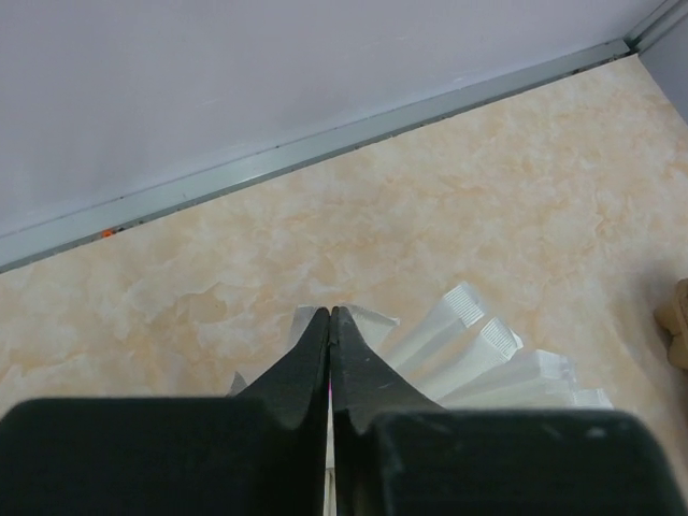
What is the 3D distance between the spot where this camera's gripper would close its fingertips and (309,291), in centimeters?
23.1

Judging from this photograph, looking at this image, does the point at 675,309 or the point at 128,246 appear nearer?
the point at 128,246

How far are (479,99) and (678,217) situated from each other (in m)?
0.272

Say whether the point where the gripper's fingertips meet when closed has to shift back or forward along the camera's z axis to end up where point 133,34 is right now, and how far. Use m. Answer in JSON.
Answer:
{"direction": "forward", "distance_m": 0.092}

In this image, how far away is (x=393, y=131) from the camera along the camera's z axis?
46.7 cm

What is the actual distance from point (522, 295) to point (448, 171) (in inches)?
5.47

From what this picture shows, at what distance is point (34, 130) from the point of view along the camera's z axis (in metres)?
0.265

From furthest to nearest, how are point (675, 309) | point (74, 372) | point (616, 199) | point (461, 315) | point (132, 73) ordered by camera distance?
point (616, 199)
point (675, 309)
point (74, 372)
point (132, 73)
point (461, 315)

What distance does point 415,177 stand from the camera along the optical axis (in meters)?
0.449

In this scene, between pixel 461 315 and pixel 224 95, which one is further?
pixel 224 95

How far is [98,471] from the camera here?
1.16 inches

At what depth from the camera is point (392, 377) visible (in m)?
0.090

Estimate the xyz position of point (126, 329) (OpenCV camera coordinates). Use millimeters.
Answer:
(-156, 51, 328)

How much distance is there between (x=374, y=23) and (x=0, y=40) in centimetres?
23.6

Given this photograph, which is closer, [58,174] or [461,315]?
[461,315]

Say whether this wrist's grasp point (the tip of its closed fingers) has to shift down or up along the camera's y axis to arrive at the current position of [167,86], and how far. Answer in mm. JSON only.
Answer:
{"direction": "up", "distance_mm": 128}

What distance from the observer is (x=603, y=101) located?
57.3cm

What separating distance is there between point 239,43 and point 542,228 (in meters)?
0.343

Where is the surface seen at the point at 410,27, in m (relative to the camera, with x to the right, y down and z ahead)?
(0.052, -0.184, 0.370)

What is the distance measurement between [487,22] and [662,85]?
406mm

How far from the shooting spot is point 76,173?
32.2cm

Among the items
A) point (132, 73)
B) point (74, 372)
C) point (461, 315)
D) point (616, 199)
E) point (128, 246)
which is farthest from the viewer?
point (616, 199)

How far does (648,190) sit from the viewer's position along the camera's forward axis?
543mm

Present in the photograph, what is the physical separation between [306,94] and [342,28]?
0.069 metres

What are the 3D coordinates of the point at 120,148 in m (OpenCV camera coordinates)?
(-0.158, -0.077, 0.322)

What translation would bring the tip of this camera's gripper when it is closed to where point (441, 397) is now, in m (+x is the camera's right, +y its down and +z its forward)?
(0.041, 0.034, 0.029)

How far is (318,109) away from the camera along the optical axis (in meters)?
0.414
